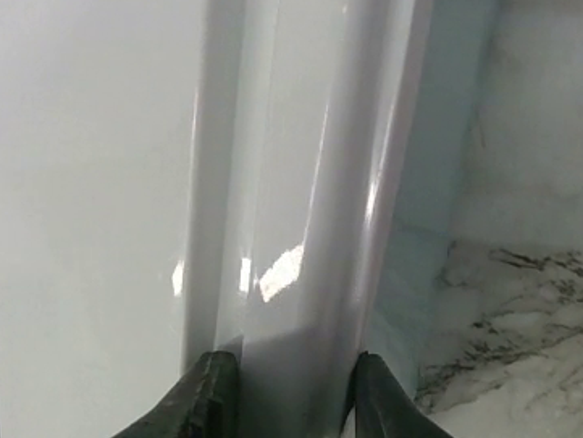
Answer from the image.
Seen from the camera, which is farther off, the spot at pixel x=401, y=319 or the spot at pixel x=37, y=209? the spot at pixel x=401, y=319
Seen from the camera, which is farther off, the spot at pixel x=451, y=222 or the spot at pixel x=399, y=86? the spot at pixel x=451, y=222
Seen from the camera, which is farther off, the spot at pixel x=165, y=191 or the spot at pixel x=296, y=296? the spot at pixel x=165, y=191
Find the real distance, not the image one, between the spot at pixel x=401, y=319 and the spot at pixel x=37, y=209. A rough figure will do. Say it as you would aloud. fifteen centimetres
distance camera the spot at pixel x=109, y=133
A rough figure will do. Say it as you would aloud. twenty-one centimetres
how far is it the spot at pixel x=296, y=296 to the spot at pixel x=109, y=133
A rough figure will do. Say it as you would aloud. ten centimetres
